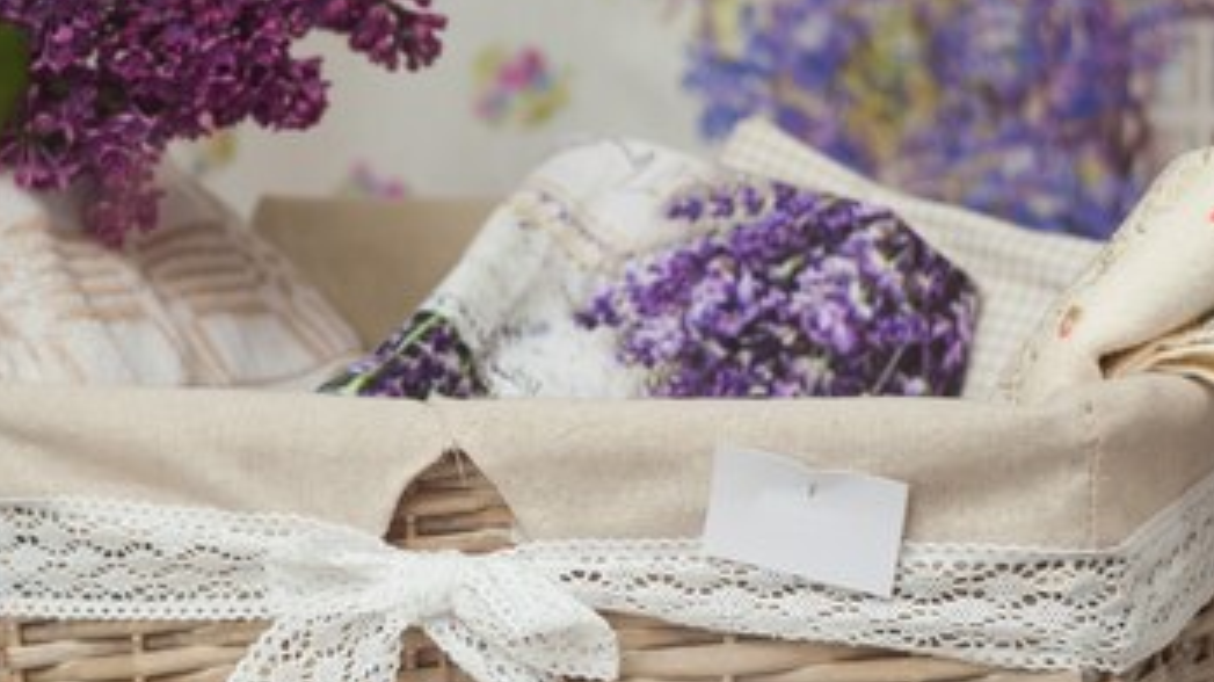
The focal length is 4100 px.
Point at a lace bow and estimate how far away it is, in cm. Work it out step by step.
Position in the image: (398, 596)
Edges: (262, 635), (617, 645)
Size in the image = sqrt((617 - 262)^2 + (645 - 635)^2) = 355 px
Actual size: about 10.4 cm
Distance = focal length * actual size / size in the image = 4100 * 10.4 / 355 = 120.1 cm
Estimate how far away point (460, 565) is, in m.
1.20
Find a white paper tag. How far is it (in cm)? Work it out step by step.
Position in the image: (805, 520)
Edges: (711, 492), (895, 548)
Size in the image = sqrt((895 - 711)^2 + (548 - 492)^2) = 192 px
Actual size: about 5.5 cm
Distance = focal length * actual size / size in the image = 4100 * 5.5 / 192 = 117.4 cm
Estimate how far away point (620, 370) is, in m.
1.32
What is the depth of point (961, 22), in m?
1.59
